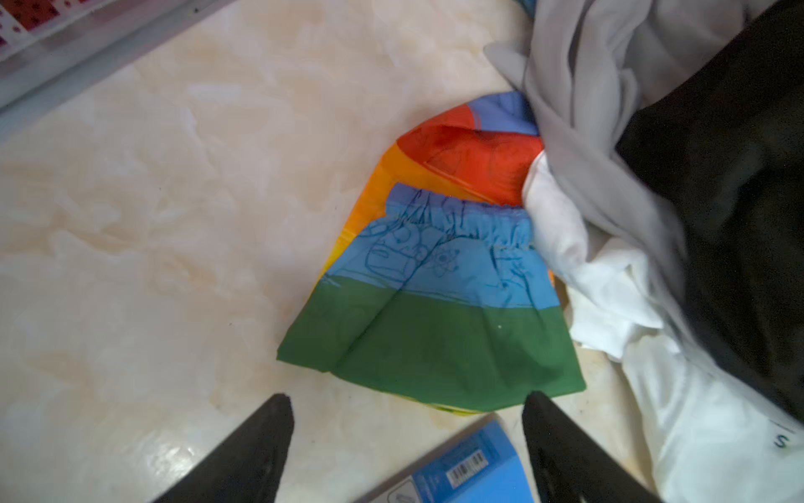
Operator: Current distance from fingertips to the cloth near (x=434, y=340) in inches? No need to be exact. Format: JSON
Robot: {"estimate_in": 2}
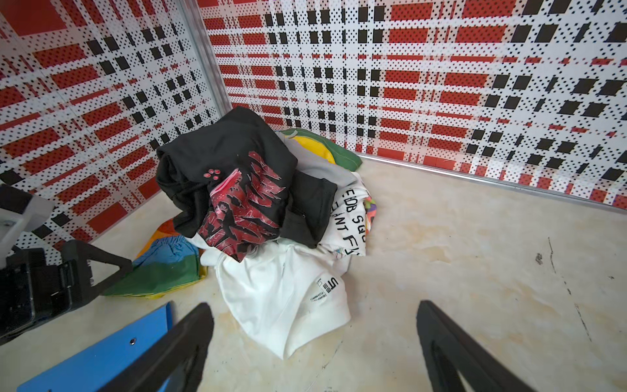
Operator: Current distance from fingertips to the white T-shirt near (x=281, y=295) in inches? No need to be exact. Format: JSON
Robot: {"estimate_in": 8}
